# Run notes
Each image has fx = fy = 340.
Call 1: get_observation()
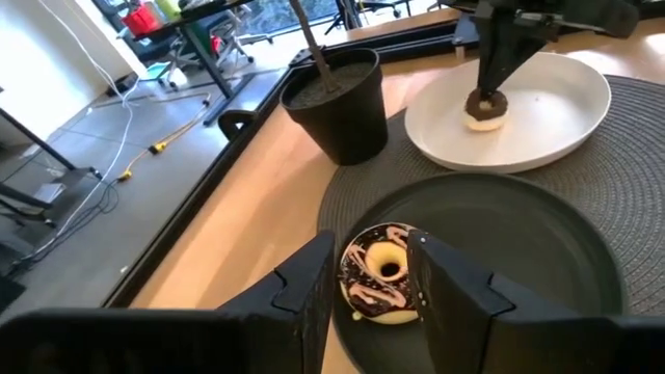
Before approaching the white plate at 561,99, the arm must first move 22.9 cm to the right and 2.6 cm up.
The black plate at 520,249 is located 20.1 cm from the end effector's fingertips.
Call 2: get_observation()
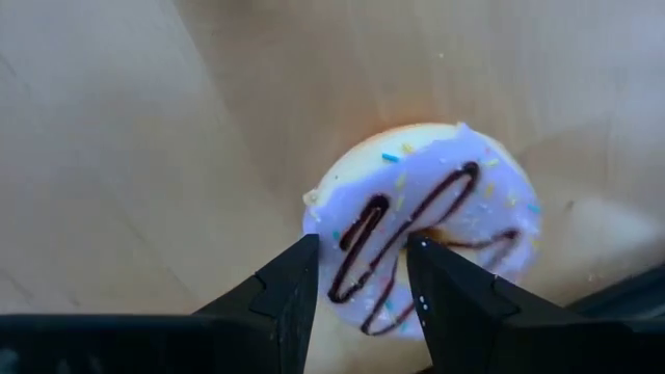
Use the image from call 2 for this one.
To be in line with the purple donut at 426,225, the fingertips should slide 1.9 cm to the right.
